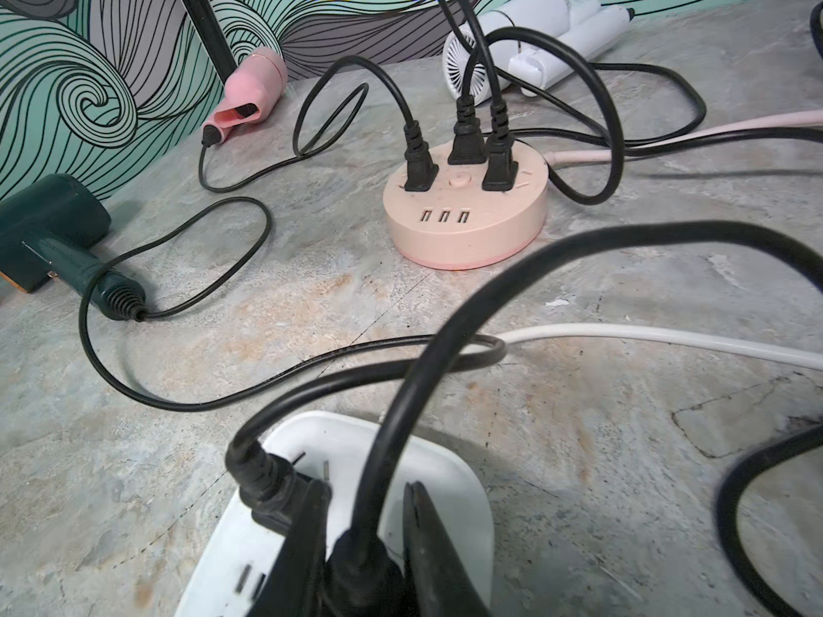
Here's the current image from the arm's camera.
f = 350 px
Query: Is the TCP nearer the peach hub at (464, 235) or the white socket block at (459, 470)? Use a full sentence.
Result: Among the peach hub at (464, 235) and the white socket block at (459, 470), the end effector's fingertips are closer to the white socket block.
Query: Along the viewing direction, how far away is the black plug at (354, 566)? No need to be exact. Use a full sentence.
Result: The distance from the camera to the black plug at (354, 566) comes out to 7 centimeters.
